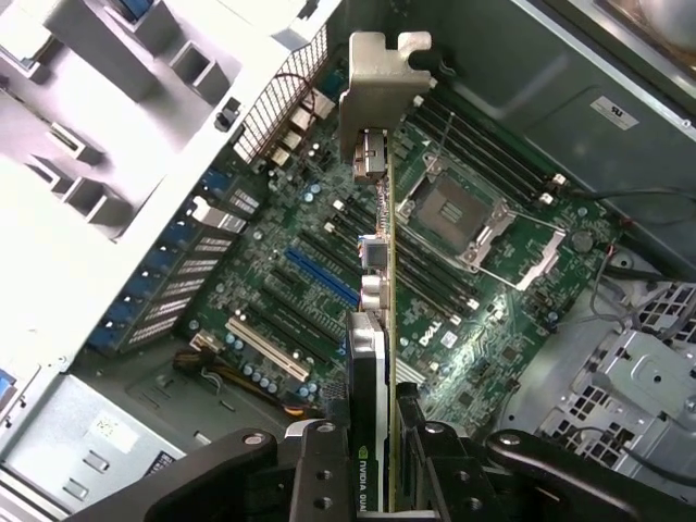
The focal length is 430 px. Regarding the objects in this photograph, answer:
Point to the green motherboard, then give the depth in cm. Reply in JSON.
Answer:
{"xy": [467, 293], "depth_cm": 39.1}

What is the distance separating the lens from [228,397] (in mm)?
348

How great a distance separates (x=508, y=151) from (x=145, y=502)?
39.2 centimetres

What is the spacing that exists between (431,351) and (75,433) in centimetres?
27.8

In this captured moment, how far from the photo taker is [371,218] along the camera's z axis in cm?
38.9

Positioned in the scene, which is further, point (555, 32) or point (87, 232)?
point (87, 232)

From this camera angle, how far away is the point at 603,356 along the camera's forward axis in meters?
0.413

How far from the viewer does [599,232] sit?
39.6cm

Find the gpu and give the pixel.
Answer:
(375, 336)

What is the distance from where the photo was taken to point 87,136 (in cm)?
39.9

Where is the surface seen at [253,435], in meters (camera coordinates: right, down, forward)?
(-0.023, 0.041, 0.104)

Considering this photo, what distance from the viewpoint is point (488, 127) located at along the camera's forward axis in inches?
15.38

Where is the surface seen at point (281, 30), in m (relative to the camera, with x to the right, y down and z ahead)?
(-0.038, -0.137, 0.247)

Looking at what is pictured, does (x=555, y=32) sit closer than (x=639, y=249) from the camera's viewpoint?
Yes

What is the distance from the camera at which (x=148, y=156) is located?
1.316 ft

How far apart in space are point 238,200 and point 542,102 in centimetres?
24.3

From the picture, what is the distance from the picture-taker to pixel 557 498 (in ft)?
0.299

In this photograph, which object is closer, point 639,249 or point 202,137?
point 202,137

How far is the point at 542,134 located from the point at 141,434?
375mm
